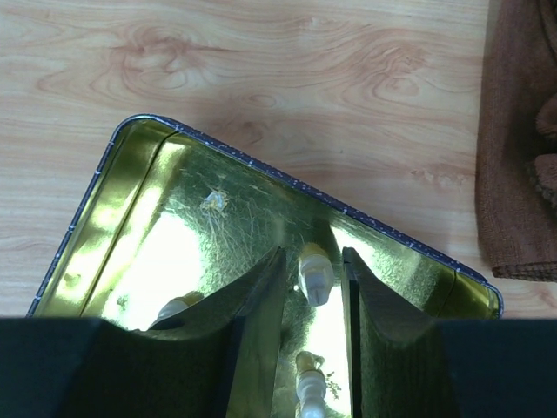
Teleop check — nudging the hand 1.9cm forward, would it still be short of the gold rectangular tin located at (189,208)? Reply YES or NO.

YES.

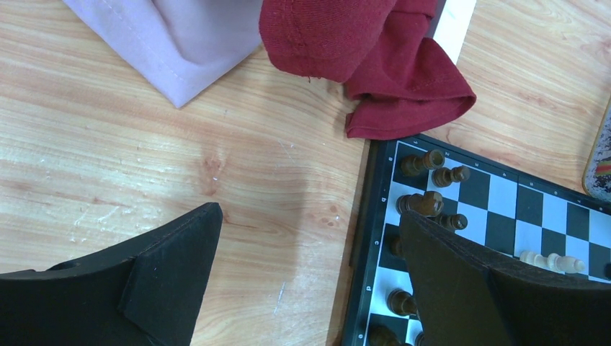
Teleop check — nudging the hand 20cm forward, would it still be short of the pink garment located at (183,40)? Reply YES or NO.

NO.

